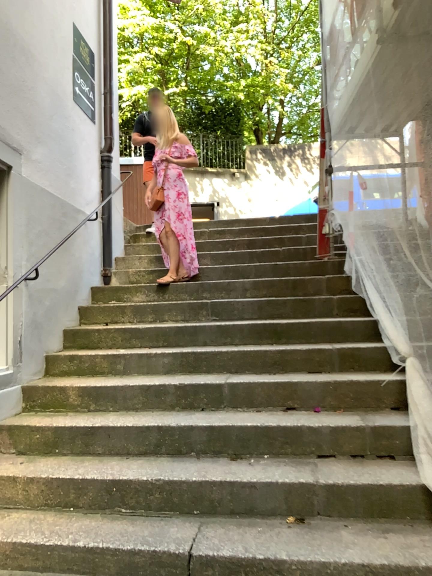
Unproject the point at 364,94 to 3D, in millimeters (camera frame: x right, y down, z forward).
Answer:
(1006, -1307, 3297)

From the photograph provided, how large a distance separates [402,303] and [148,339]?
1860 millimetres

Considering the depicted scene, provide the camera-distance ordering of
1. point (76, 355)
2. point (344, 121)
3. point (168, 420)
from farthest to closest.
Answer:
point (344, 121)
point (76, 355)
point (168, 420)

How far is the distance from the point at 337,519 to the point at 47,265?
100 inches

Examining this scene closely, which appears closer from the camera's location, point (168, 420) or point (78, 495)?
point (78, 495)

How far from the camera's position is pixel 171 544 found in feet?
6.66

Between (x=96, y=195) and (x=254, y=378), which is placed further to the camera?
(x=96, y=195)

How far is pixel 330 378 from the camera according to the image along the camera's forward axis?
301 centimetres

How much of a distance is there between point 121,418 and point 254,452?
0.82m

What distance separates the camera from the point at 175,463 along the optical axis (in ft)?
8.11

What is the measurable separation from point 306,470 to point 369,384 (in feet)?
2.70

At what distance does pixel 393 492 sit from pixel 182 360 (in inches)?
64.4

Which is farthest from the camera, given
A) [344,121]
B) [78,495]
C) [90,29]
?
[90,29]

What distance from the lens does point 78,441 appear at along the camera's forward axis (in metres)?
2.72

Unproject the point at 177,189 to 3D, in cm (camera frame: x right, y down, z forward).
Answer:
(-36, -90, 446)

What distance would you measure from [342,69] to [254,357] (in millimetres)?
2543

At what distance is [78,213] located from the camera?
427cm

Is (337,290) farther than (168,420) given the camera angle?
Yes

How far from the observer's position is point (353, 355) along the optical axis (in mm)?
3271

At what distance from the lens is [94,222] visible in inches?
187

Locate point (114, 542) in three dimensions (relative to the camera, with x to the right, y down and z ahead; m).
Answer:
(-0.44, 1.09, 2.06)

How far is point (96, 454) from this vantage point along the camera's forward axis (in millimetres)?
2639

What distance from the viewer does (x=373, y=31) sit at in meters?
3.04
